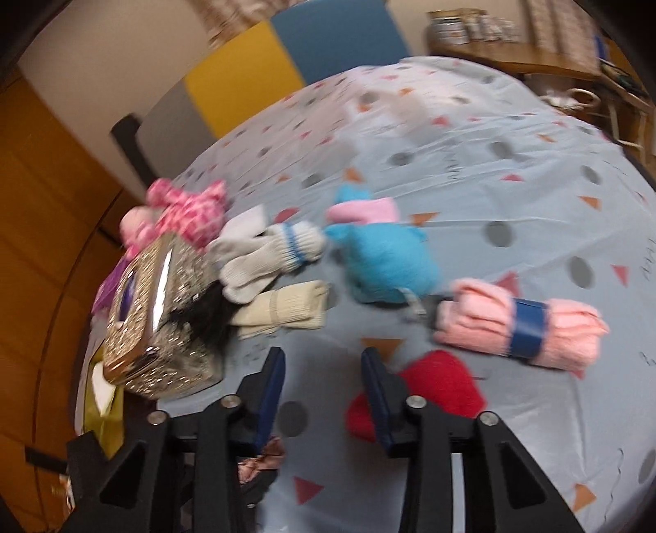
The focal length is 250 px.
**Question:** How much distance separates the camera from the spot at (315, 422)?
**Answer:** That's 18.1 centimetres.

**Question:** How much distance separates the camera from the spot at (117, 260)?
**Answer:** That's 105.1 centimetres.

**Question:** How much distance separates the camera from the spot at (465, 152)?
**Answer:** That's 24.3 centimetres.

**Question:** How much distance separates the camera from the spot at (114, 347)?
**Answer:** That's 18.4 centimetres.

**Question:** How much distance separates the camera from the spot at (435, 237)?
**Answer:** That's 21.9 centimetres.

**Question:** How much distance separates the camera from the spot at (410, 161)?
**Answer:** That's 28.0 centimetres.

